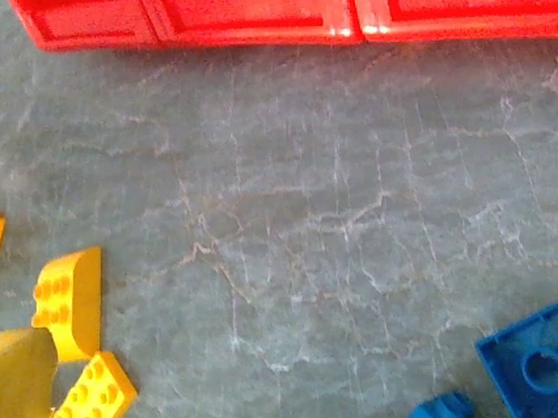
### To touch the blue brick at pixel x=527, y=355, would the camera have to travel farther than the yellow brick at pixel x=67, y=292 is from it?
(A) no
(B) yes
(A)

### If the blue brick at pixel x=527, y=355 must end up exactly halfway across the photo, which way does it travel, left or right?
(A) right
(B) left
(B)

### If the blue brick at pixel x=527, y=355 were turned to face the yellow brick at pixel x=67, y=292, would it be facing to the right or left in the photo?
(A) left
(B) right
(A)

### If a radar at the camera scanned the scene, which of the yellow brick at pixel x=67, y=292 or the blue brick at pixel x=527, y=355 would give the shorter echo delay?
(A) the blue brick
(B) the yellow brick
(A)

